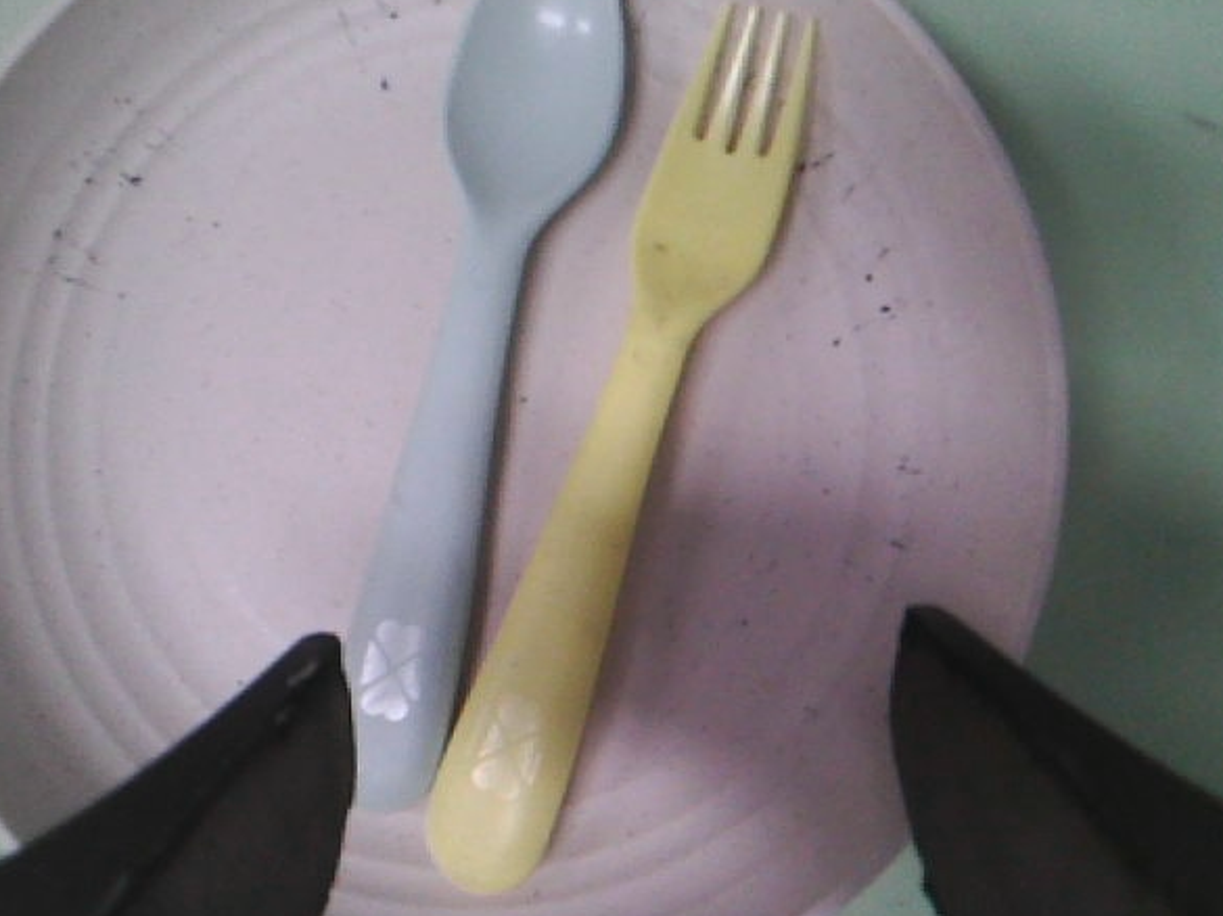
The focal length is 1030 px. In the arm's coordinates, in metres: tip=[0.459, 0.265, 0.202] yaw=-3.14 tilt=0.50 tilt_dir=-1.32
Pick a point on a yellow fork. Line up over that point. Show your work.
Yellow fork: pixel (709, 216)
Going straight down, the gripper lands at: (688, 640)
Gap right in the image ≈ 0.006 m
Gap up in the image ≈ 0.076 m
Image right, in the arm's axes = (cos(yaw), sin(yaw)) = (cos(-3.14), sin(-3.14)) = (-1.000, -0.002)
Image up, in the arm's axes = (-sin(yaw), cos(yaw)) = (0.002, -1.000)
Move = gap right · image right + gap up · image up = 0.006 · (-1.000, -0.002) + 0.076 · (0.002, -1.000) = (-0.006, -0.076) m
Goal = tip + move = (0.459, 0.265) + (-0.006, -0.076) = (0.453, 0.189) m
Distance to move = √((-0.006)² + (-0.076)²) = 0.076 m
Lined up before the move (within 0.02 m)? 0.076 ≥ 0.02, so no
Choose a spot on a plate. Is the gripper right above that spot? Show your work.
Plate: pixel (208, 212)
Going straight down, the gripper lands at: (688, 640)
Gap right in the image ≈ -0.089 m
Gap up in the image ≈ 0.082 m
Image right, in the arm's axes = (cos(yaw), sin(yaw)) = (cos(-3.14), sin(-3.14)) = (-1.000, -0.002)
Image up, in the arm's axes = (-sin(yaw), cos(yaw)) = (0.002, -1.000)
Move = gap right · image right + gap up · image up = -0.089 · (-1.000, -0.002) + 0.082 · (0.002, -1.000) = (0.089, -0.082) m
Goal = tip + move = (0.459, 0.265) + (0.089, -0.082) = (0.548, 0.183) m
Distance to move = √(0.089² + (-0.082)²) = 0.121 m
Lined up (within 0.02 m)? 0.121 ≥ 0.02, so no
